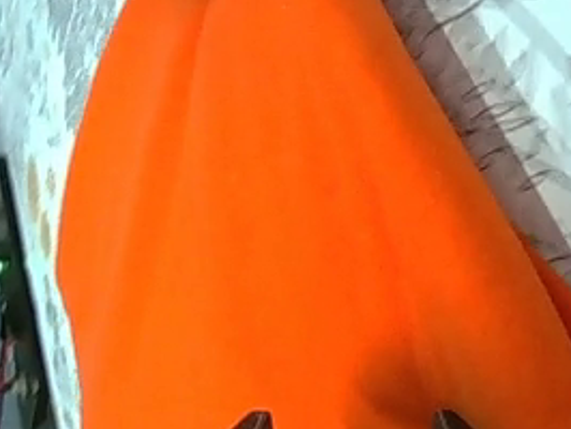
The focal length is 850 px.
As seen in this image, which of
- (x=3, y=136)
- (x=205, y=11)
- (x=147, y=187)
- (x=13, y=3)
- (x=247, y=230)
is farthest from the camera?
(x=3, y=136)

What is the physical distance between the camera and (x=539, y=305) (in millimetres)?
124

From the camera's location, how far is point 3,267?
1.935ft

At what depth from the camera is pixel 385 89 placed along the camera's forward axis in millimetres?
151

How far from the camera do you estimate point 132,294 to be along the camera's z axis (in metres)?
0.279

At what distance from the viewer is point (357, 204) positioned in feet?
0.563

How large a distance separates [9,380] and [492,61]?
0.540 metres

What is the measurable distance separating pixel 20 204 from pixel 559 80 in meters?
0.492

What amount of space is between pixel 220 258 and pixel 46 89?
279mm

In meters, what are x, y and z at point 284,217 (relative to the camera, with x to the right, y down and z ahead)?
(0.000, 0.001, 0.198)

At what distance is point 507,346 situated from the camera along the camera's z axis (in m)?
0.125

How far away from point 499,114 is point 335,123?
4.2 cm

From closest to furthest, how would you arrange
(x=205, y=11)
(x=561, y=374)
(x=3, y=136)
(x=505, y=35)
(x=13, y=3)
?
(x=561, y=374), (x=505, y=35), (x=205, y=11), (x=13, y=3), (x=3, y=136)

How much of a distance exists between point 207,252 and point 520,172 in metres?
0.114

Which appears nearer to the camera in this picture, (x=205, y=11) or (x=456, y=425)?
(x=456, y=425)

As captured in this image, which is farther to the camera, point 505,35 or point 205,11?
point 205,11

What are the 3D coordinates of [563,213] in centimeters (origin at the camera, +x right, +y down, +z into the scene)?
(4.3, 0.0, 12.7)

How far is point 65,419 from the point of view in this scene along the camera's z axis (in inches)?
18.37

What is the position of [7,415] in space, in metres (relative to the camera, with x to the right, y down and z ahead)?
(-0.222, 0.162, 0.682)

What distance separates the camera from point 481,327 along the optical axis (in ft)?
0.423

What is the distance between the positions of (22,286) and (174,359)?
0.340 m

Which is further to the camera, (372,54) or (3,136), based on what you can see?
(3,136)

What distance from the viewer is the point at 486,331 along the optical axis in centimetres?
12.9
